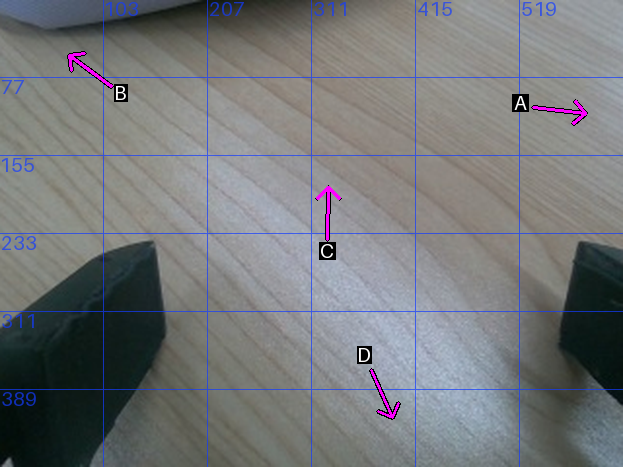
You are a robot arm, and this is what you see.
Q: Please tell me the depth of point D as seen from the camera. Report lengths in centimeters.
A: 9 cm.
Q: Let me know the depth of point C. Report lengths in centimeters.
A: Approximately 11 cm.
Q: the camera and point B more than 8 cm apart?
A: Yes
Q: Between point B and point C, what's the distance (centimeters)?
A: About 10 cm apart.
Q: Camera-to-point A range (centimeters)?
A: About 12 cm from the camera.
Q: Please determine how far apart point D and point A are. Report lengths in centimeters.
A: My estimate is 11 cm.
